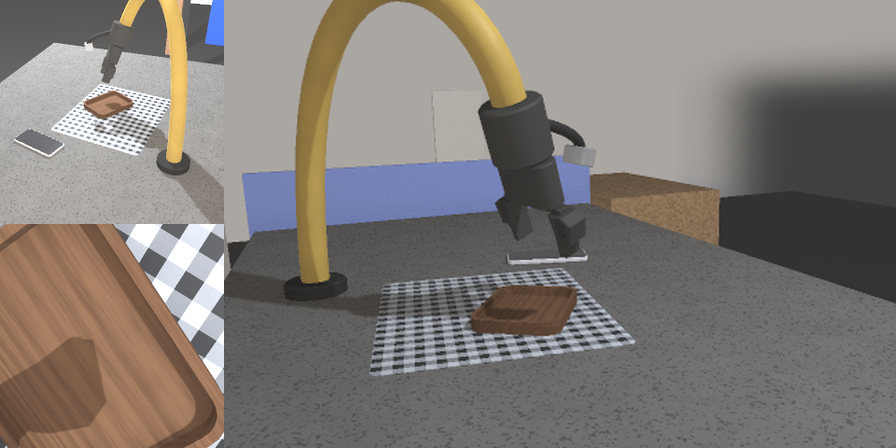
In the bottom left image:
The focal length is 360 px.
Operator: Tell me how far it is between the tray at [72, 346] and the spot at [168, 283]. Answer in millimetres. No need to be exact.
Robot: approximately 62 mm
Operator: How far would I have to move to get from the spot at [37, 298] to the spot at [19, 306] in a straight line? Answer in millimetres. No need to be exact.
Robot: approximately 11 mm
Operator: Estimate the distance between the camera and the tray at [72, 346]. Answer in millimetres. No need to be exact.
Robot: approximately 199 mm
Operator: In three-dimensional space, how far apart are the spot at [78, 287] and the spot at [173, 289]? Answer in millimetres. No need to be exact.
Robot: approximately 50 mm
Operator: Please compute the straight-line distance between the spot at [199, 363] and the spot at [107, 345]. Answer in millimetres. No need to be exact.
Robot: approximately 50 mm
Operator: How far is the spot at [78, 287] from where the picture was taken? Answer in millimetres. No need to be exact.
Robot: approximately 190 mm
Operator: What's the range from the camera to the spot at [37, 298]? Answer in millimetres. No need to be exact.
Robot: approximately 194 mm
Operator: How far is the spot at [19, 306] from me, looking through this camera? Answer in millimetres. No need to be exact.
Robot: approximately 196 mm
